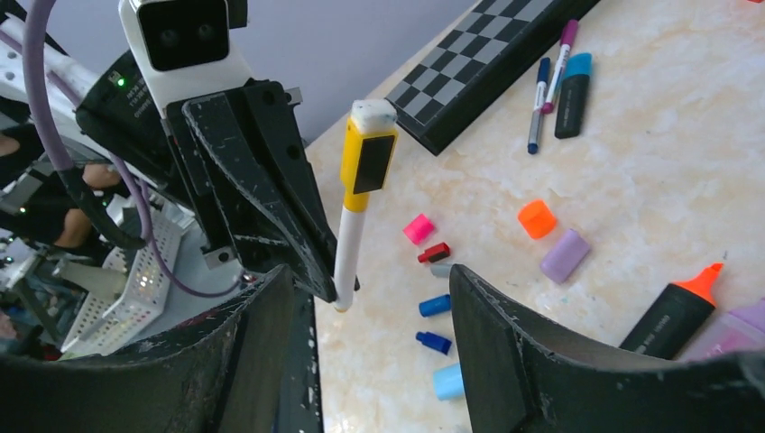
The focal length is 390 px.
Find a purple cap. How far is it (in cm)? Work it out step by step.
Position in the image: (564, 257)
Edge pixels: (548, 276), (581, 238)
Size in the image = √((581 − 548)² + (276 − 238)²) = 50 px
True size ≈ 4.0 cm
Depth = focal length × true size ÷ size in the image = 390 × 4.0 ÷ 50 = 31.2 cm
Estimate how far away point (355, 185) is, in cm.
12.4
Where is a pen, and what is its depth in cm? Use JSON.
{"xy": [543, 74], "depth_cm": 44.8}
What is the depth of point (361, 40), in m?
0.730
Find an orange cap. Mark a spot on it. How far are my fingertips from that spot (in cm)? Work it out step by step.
Where the fingertips would meet: at (372, 273), depth ≈ 14.9 cm
Orange cap: at (538, 220), depth ≈ 33.2 cm
Forward = object depth − fingertip depth = 33.2 − 14.9 = 18.3 cm
Right of the fingertips ≈ 13.6 cm
Down from the fingertips ≈ -1.9 cm
Total distance = √(forward² + right² + down²) = √(18.3² + 13.6² + (-1.9)²) = 22.9 cm
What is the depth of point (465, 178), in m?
0.450
